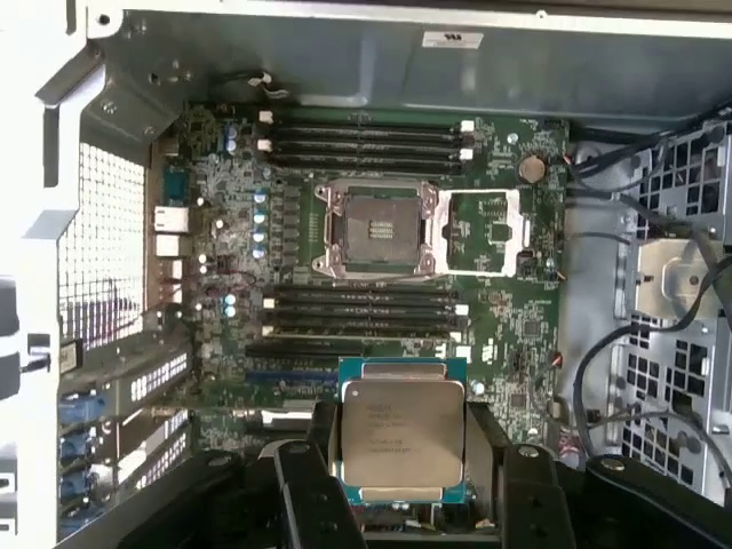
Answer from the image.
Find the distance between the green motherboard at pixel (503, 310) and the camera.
Looks like 35.5 centimetres.
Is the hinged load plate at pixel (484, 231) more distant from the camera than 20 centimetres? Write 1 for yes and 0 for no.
1
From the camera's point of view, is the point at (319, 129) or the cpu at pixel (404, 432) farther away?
That would be the point at (319, 129).
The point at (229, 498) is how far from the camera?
The camera is 9.7 centimetres from the point at (229, 498).
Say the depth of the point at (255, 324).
About 34.8 centimetres from the camera.
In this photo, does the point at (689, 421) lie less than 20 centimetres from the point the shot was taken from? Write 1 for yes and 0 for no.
0
